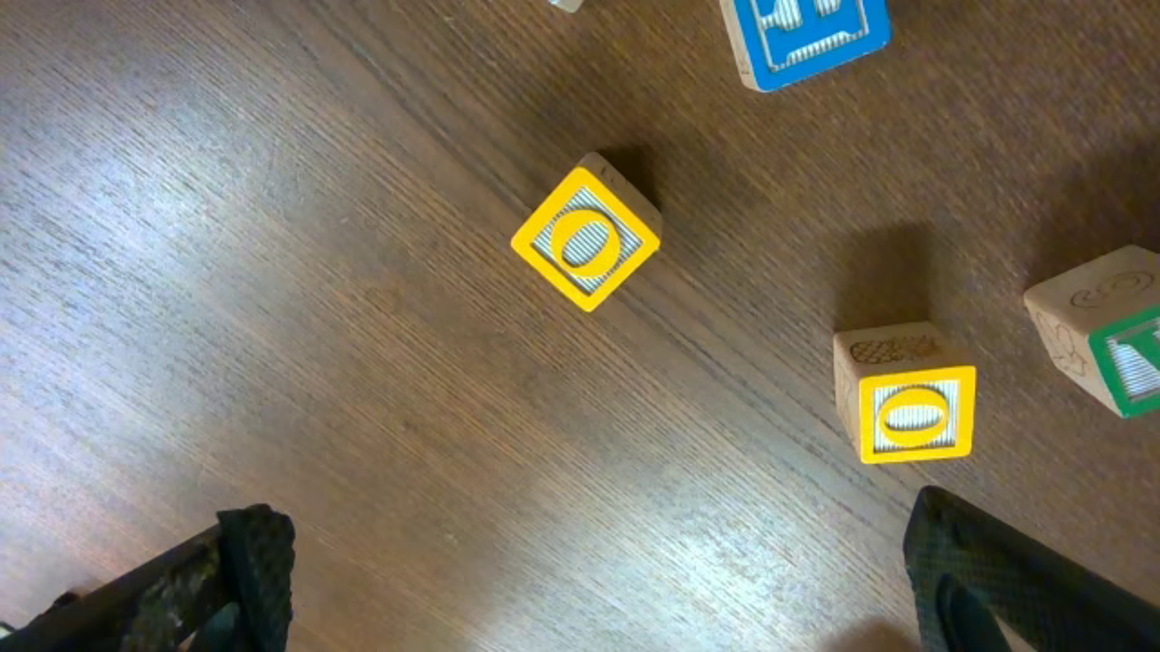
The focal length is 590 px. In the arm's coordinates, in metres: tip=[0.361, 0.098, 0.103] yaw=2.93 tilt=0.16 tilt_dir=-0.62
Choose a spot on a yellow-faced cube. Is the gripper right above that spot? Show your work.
Yellow-faced cube: at (586, 238)
Spot straight below the gripper: (625, 301)
Gap right in the picture ≈ -0.010 m
Gap up in the picture ≈ 0.028 m
Picture right, in the arm's axes = (cos(yaw), sin(yaw)) = (cos(2.93), sin(2.93)) = (-0.978, 0.210)
Picture up, in the arm's axes = (-sin(yaw), cos(yaw)) = (-0.210, -0.978)
Move = gap right × picture right + gap up × picture up = -0.010 × (-0.978, 0.210) + 0.028 × (-0.210, -0.978) = (0.004, -0.029) m
New position = tip + move = (0.361, 0.098) + (0.004, -0.029) = (0.365, 0.069) m
Distance to move = √(0.004² + (-0.029)²) = 0.029 m
Lined up (within 0.02 m)? 0.029 ≥ 0.02, so no
